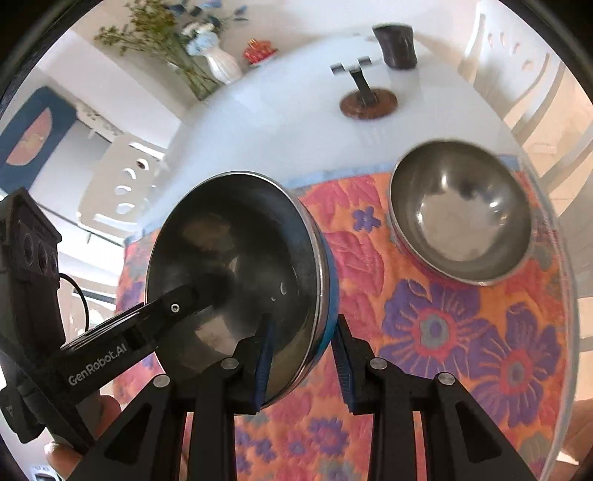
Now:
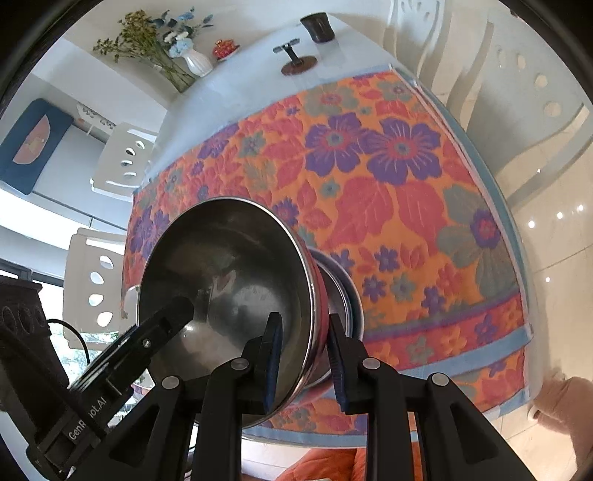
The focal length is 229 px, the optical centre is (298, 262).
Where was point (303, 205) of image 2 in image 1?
[357, 435]
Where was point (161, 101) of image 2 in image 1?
[174, 108]
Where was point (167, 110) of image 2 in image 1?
[181, 120]
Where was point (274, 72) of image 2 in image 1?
[328, 103]
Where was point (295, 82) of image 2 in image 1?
[365, 137]
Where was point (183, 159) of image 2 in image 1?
hidden
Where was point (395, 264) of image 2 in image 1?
out of view
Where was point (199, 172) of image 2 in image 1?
hidden
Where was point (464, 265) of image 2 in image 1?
out of view
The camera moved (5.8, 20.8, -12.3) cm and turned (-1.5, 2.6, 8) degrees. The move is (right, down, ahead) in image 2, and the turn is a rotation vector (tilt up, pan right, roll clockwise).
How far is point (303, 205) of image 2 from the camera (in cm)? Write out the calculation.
Same point in image 1: (357, 435)
Lens distortion: too large to triangulate
Estimated depth ≈ 27.9 cm
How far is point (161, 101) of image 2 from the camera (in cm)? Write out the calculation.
Same point in image 1: (174, 108)
Lens distortion: too large to triangulate
Estimated depth ≈ 65.9 cm
